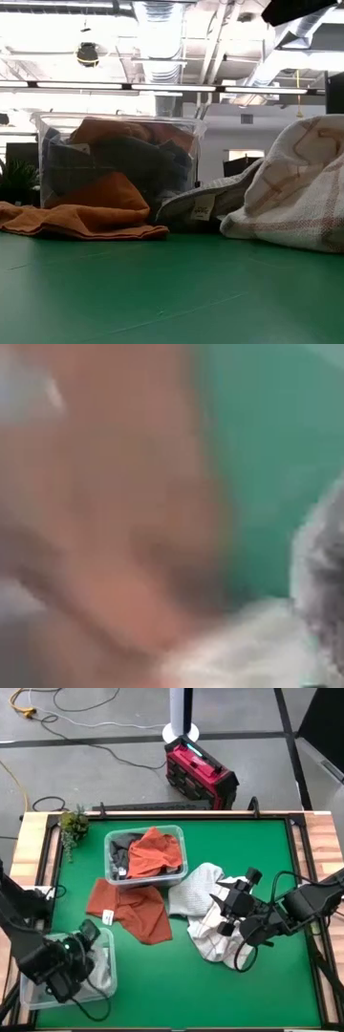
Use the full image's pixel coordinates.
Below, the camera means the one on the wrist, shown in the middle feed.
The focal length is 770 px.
Operator: For this image, determine the depth of the surface at (55, 651).
Options: 291 mm | 449 mm
Robot: 291 mm
Operator: I'd like the distance from the camera to the surface at (69, 375).
Options: 273 mm | 407 mm | 607 mm | 904 mm
Robot: 273 mm
Operator: How far away from the viewer does the surface at (200, 527) sit?
Options: 187 mm | 271 mm | 568 mm | 392 mm
Robot: 271 mm
Operator: the surface at (338, 416) or the surface at (164, 634) nearer to camera
Options: the surface at (338, 416) | the surface at (164, 634)
Robot: the surface at (338, 416)
Operator: From the camera, how far is the surface at (15, 582)?
Options: 1034 mm | 548 mm | 1950 mm | 291 mm
Robot: 291 mm
